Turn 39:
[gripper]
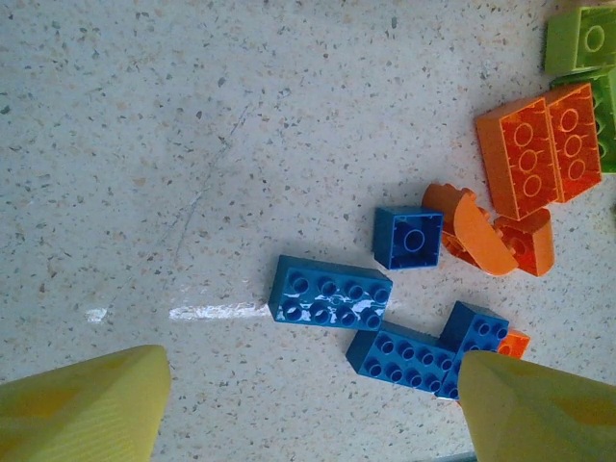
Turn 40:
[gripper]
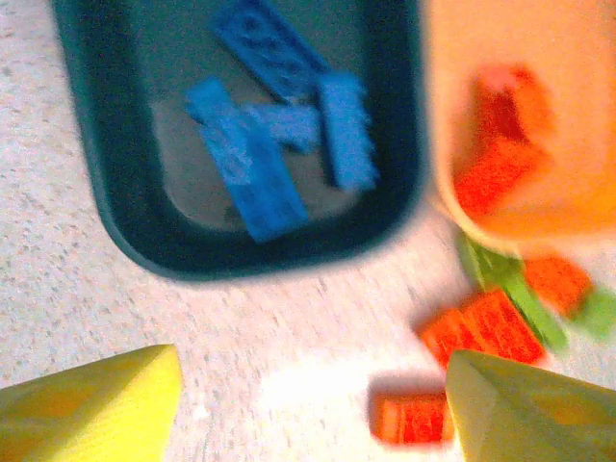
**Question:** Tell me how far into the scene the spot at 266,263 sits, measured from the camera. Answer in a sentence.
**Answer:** The camera is separated from the spot at 266,263 by 19.0 centimetres.

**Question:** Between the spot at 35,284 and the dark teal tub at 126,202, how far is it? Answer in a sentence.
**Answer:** distance from the dark teal tub at 126,202 to the spot at 35,284 is roughly 10.8 centimetres

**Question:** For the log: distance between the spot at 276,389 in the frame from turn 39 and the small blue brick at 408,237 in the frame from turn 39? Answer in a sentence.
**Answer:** Going straight from the spot at 276,389 in the frame from turn 39 to the small blue brick at 408,237 in the frame from turn 39 covers 12.4 centimetres.

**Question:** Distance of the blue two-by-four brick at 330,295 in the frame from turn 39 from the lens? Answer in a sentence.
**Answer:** The camera sees the blue two-by-four brick at 330,295 in the frame from turn 39 at a depth of 20.1 centimetres.

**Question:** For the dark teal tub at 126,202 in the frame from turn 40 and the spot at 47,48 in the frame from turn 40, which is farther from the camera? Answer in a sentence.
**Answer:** Between the dark teal tub at 126,202 in the frame from turn 40 and the spot at 47,48 in the frame from turn 40, the more distant from the lens is the spot at 47,48 in the frame from turn 40.

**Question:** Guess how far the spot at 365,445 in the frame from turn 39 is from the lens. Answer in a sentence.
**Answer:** From the lens, the spot at 365,445 in the frame from turn 39 is about 26.7 centimetres away.

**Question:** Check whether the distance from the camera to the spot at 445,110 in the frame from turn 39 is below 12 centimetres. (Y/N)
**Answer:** N.

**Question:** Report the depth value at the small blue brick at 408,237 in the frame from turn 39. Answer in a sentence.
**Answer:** The camera's distance to the small blue brick at 408,237 in the frame from turn 39 comes out to 21.2 centimetres.

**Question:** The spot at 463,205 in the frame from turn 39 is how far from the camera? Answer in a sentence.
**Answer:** The distance from the camera to the spot at 463,205 in the frame from turn 39 is 19.8 centimetres.

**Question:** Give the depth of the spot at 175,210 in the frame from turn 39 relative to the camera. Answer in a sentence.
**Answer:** From where the picture was taken, the spot at 175,210 in the frame from turn 39 is about 18.8 centimetres away.

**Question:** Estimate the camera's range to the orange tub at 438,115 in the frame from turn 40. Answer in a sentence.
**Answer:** The camera is separated from the orange tub at 438,115 in the frame from turn 40 by 18.3 centimetres.

